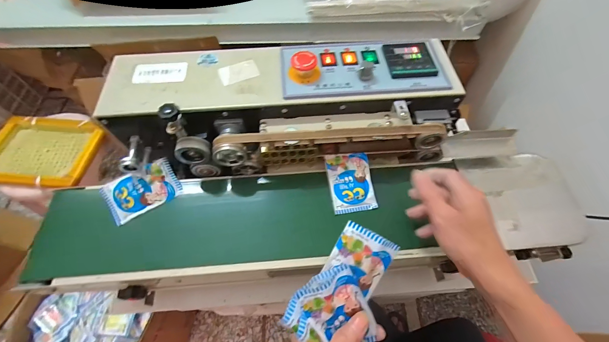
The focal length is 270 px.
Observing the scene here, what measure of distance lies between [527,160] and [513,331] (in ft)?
1.035

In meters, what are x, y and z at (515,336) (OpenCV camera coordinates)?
(0.201, 0.157, 0.260)

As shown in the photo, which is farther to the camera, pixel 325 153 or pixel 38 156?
pixel 38 156

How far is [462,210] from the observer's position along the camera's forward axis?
0.971ft

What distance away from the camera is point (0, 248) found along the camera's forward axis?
1.075 meters

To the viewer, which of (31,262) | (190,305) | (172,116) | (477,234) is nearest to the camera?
(477,234)

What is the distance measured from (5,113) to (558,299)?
253.0cm

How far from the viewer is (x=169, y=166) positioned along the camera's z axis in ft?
1.450

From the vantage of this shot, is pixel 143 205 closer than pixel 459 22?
Yes

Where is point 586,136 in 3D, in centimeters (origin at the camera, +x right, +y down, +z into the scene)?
(74.3, -9.1, 71.8)

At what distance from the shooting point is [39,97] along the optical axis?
5.225 ft

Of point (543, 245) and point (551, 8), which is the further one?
point (551, 8)

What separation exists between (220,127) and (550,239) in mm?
518

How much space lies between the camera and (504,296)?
10.43 inches

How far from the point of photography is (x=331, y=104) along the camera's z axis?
41.0cm

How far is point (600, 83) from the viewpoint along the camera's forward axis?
64.2 cm

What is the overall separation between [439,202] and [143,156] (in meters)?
0.449

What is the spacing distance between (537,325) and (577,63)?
0.787 m

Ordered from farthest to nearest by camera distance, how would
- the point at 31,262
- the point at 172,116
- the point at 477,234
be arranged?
the point at 31,262 → the point at 172,116 → the point at 477,234

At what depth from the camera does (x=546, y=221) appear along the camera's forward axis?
41.4cm

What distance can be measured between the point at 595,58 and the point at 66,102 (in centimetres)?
228.2

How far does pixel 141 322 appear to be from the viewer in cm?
72.5

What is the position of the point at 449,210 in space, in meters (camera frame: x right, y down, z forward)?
(0.160, 0.044, 0.301)
